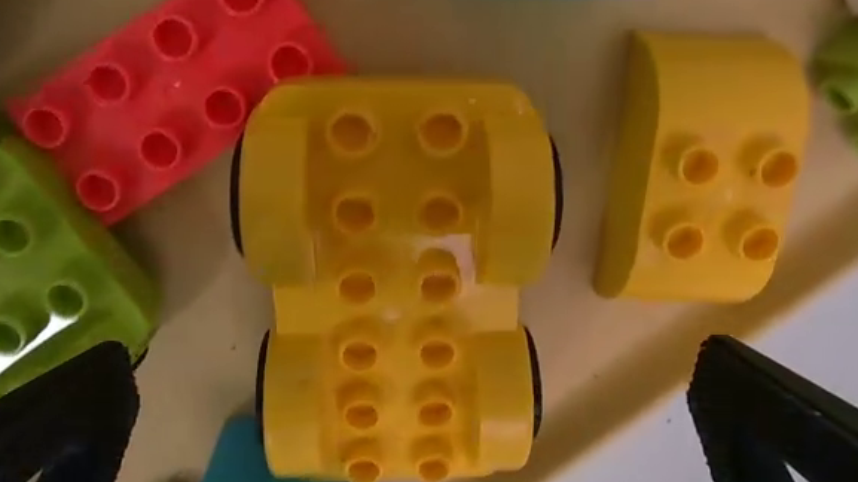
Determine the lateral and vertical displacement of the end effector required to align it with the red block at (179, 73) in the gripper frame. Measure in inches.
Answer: The gripper should go 1.9in left and 1.5in up.
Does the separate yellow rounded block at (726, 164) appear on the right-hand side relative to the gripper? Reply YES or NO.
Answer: YES
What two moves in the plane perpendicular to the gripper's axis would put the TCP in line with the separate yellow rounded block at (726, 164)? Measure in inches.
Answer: It's 2.5in right and 0.8in up.
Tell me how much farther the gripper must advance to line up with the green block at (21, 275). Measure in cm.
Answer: 2.3cm from the fingertips.
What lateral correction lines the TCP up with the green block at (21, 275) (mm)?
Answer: Should be 79mm left.
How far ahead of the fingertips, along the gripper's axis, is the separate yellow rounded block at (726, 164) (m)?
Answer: That'd be 0.035m.
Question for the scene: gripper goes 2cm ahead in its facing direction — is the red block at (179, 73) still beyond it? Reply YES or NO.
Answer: YES
